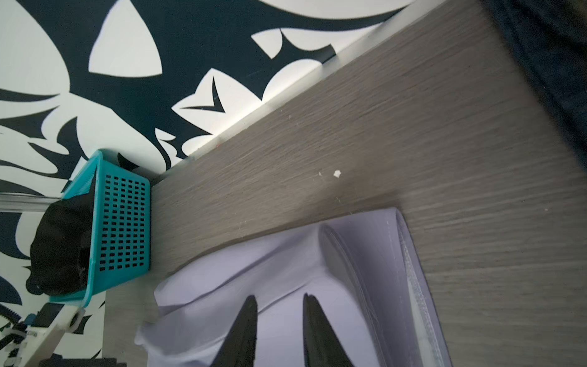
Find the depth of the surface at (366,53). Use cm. Roughly 22.8 centimetres from the viewpoint.
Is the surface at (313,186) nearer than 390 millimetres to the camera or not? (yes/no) yes
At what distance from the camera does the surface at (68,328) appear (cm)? 29.6 centimetres from the camera.
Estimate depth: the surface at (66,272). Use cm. 50.0 centimetres.
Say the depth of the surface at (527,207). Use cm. About 14.6 centimetres.
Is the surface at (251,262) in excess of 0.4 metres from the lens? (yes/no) no
